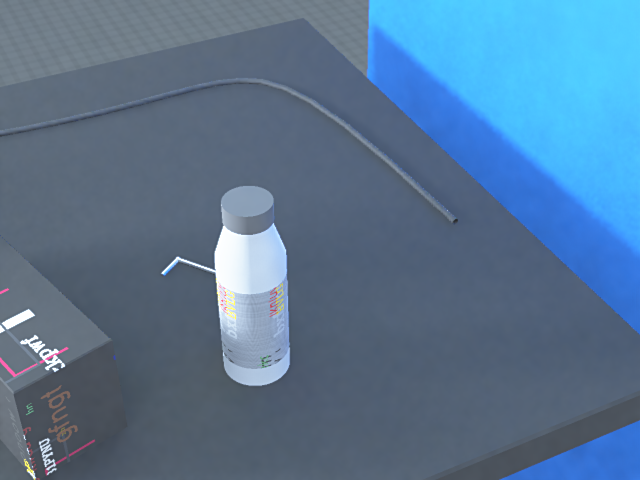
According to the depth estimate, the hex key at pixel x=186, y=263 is 76.1 cm from the camera.
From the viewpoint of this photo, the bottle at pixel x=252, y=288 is 61.9 cm away.
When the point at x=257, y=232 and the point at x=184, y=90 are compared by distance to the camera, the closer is the point at x=257, y=232.
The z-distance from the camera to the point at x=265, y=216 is 60.0 cm.
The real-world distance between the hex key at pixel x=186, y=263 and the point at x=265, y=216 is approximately 17.7 cm.
